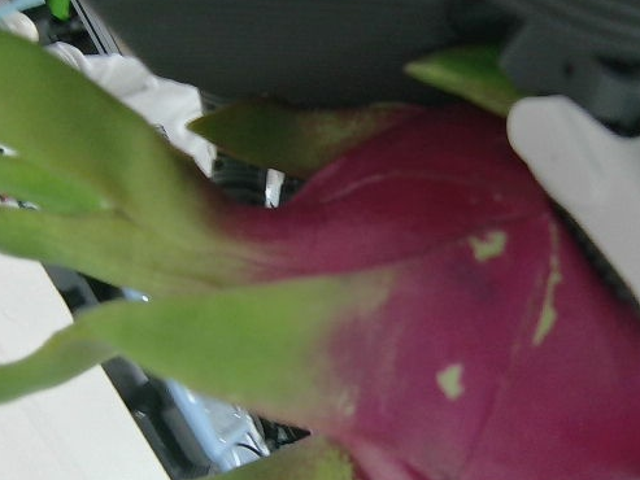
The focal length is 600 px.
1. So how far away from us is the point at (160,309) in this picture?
3.6 in
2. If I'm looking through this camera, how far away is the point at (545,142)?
2.8 in
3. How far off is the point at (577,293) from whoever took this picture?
3.1 in
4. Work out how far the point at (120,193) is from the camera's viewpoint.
3.7 in
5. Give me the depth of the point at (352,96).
3.7 in
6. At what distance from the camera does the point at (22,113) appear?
3.6 in
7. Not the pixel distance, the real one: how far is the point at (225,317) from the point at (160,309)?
0.4 in
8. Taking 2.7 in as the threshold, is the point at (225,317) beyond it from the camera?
Yes
